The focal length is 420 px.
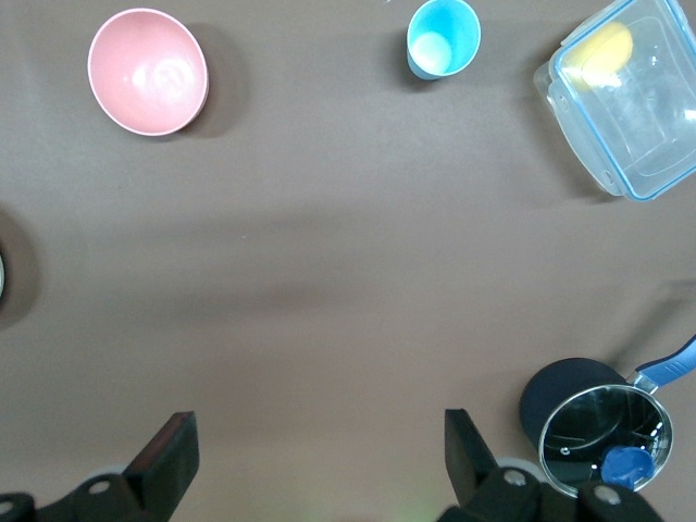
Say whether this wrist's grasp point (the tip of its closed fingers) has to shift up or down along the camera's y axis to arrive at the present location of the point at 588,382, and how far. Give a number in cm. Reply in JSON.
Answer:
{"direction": "down", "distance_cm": 9.5}

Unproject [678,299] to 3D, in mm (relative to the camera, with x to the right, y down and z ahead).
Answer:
(457, 52, 582)

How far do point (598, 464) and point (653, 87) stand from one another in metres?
0.479

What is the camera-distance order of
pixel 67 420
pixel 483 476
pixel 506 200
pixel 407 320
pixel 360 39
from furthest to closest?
pixel 67 420, pixel 407 320, pixel 506 200, pixel 360 39, pixel 483 476

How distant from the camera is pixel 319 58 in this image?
0.521 metres

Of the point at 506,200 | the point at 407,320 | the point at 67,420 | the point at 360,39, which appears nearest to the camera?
the point at 360,39

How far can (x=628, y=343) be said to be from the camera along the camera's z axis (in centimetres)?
59.8

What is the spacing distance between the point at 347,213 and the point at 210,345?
10.80 inches

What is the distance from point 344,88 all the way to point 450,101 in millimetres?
136

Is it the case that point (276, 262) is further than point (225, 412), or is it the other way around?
point (225, 412)

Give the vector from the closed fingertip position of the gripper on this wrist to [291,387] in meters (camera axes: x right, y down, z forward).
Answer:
(-0.076, 0.124, 0.455)

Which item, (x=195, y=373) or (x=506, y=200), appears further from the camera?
(x=195, y=373)

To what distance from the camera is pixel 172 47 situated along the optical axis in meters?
0.504

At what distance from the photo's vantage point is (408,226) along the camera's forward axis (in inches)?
22.28

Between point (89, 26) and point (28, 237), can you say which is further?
point (28, 237)

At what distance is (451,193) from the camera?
55.5cm

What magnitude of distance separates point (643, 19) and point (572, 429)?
1.659 feet

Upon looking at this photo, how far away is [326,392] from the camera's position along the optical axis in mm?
620

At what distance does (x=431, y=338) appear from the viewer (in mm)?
600

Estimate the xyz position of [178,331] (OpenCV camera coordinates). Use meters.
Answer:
(-0.247, 0.098, 0.603)

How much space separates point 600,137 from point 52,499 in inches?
36.94

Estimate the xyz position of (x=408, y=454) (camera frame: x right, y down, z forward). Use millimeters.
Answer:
(88, 293, 642)

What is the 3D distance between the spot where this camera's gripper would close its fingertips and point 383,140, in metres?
0.439

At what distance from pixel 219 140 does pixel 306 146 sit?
0.113 metres

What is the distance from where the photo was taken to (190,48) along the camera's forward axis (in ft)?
1.617

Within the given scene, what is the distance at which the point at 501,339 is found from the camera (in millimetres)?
600

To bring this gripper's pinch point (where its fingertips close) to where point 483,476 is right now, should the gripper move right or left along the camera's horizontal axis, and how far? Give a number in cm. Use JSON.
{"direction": "right", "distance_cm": 4.6}
